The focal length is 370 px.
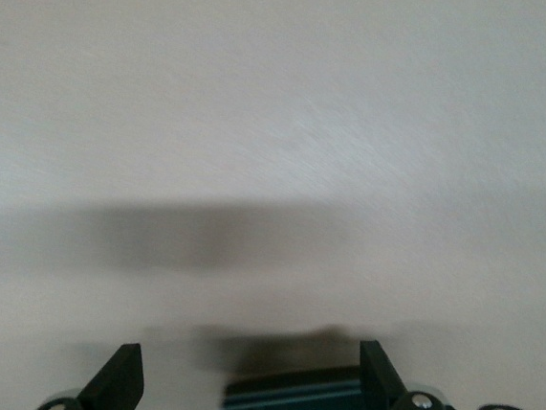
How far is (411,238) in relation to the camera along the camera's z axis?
161 mm

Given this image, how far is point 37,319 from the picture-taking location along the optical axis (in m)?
0.162

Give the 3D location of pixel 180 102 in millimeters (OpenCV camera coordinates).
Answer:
(-39, -43, 159)

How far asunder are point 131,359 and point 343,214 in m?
0.102

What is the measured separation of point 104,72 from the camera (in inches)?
6.22

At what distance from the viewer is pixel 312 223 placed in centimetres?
16.1

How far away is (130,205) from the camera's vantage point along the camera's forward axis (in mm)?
160

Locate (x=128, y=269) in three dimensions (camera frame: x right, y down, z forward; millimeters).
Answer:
(-63, 28, 161)

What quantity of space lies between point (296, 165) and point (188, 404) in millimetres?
117

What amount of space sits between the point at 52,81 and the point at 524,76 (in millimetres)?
202

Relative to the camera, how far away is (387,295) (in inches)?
6.36

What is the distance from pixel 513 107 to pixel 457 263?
0.234 ft

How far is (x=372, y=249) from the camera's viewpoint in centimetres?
16.1

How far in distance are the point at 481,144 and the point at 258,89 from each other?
99 millimetres

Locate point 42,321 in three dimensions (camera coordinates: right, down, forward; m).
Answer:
(-0.102, 0.052, 0.162)

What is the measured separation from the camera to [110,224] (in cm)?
16.1

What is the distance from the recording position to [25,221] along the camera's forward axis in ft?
0.527

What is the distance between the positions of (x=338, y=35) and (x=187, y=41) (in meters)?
0.064
